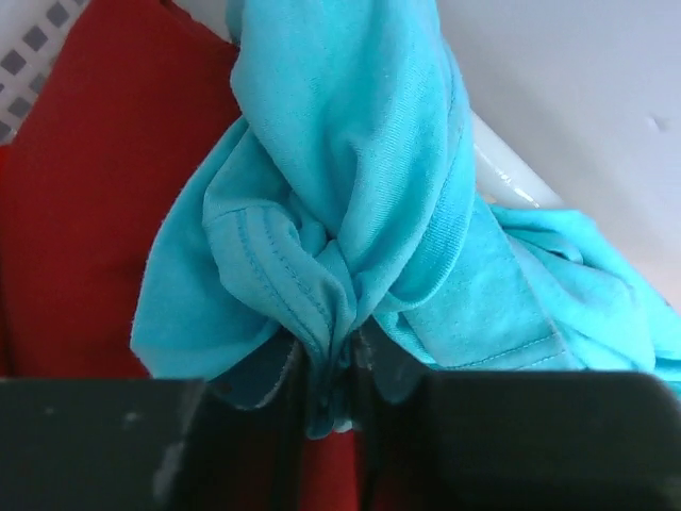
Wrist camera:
From the viewpoint of this shot, is the surface at (353, 32) under 8 cm away?
[A] No [B] Yes
Answer: A
Which has the larger depth value, the surface at (106, 331) or the surface at (477, 52)?
[A] the surface at (106, 331) [B] the surface at (477, 52)
Answer: B
Depth reading at the surface at (519, 468)?
[A] 1.8 cm [B] 3.0 cm [C] 4.9 cm
Answer: B
what is distance of the surface at (372, 282) to the camera
[A] 16.6 cm [B] 11.3 cm [C] 7.7 cm
Answer: B
Estimate depth: the surface at (146, 290).
[A] 11.4 cm [B] 5.7 cm
Answer: A
What's the camera depth reading for the surface at (544, 213)?
[A] 43.6 cm [B] 17.5 cm [C] 27.7 cm [D] 11.1 cm
Answer: B
